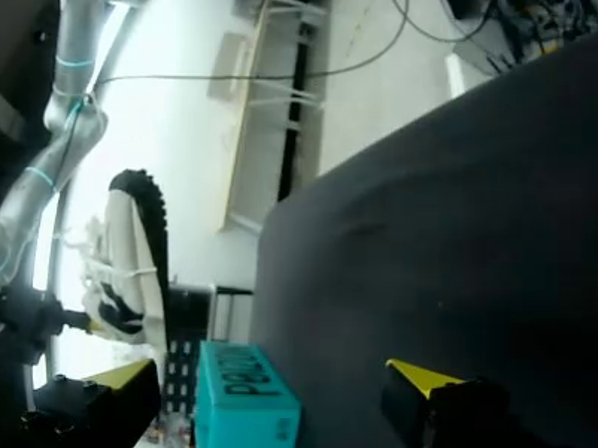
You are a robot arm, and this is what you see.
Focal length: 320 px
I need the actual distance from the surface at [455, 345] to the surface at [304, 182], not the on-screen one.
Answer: 2.90 m
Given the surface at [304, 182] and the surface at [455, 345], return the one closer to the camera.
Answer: the surface at [455, 345]
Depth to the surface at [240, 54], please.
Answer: 3.45 m
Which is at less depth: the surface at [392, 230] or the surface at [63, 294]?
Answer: the surface at [392, 230]
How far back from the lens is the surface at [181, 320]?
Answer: 2.60 m
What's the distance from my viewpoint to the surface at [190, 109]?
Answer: 3.21 m
